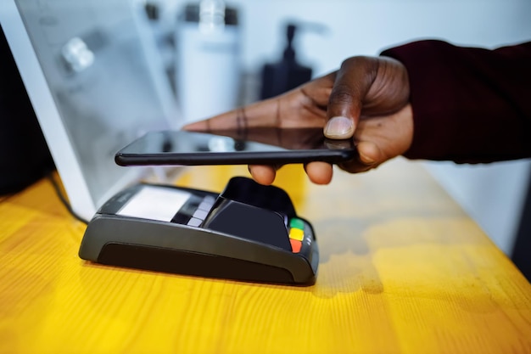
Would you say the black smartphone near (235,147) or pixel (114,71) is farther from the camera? Pixel (114,71)
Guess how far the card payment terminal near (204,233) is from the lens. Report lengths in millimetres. 392 millimetres
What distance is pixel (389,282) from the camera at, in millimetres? 419 millimetres
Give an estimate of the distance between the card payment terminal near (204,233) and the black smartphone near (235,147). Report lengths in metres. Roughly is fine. 0.07 metres
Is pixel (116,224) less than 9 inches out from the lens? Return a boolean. False
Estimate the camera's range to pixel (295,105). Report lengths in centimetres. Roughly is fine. 54 centimetres
